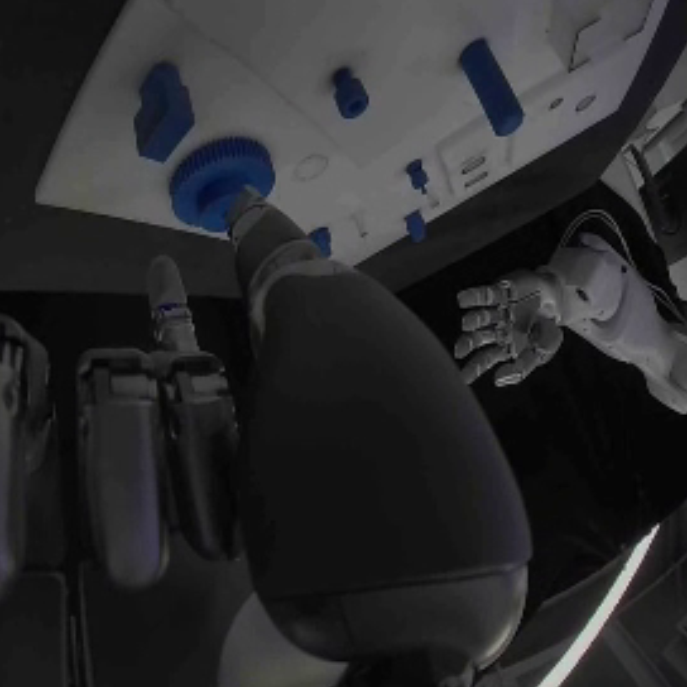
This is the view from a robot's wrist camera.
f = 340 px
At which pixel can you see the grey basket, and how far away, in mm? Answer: grey basket not visible
Find a gear. Give the pixel, then the depth in mm. Answer: (221, 173), 149 mm
